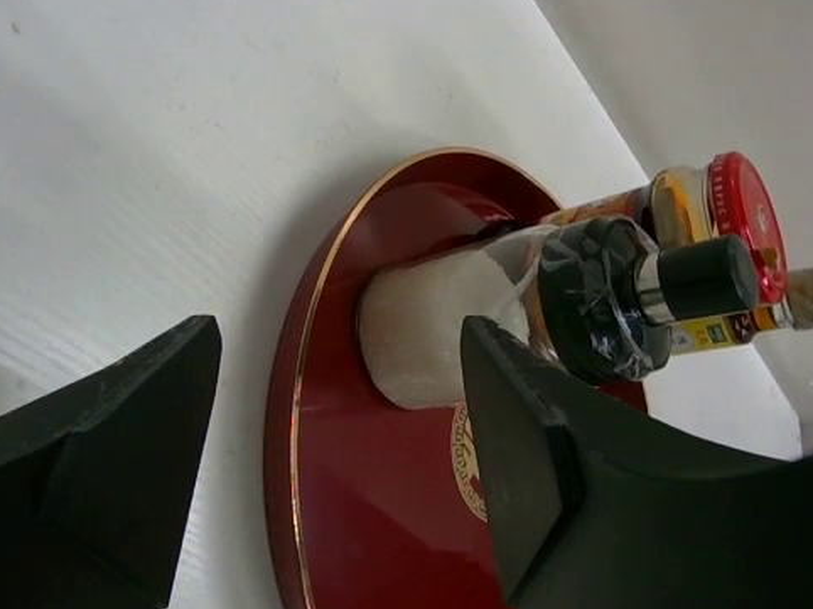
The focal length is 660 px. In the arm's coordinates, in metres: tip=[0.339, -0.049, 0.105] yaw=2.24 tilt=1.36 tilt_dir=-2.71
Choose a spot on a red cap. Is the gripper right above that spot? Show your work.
Red cap: at (744, 213)
Where the gripper would land: (134, 382)
Gap right in the image ≈ 0.168 m
Gap up in the image ≈ 0.069 m
Image right, in the arm's axes = (cos(yaw), sin(yaw)) = (cos(2.24), sin(2.24)) = (-0.620, 0.784)
Image up, in the arm's axes = (-sin(yaw), cos(yaw)) = (-0.784, -0.620)
Move = gap right · image right + gap up · image up = 0.168 · (-0.620, 0.784) + 0.069 · (-0.784, -0.620) = (-0.158, 0.089) m
Goal = tip + move = (0.339, -0.049) + (-0.158, 0.089) = (0.181, 0.040) m
Length of the move = √((-0.158)² + 0.089²) = 0.181 m
Lined up (within 0.02 m)? 0.181 ≥ 0.02, so no
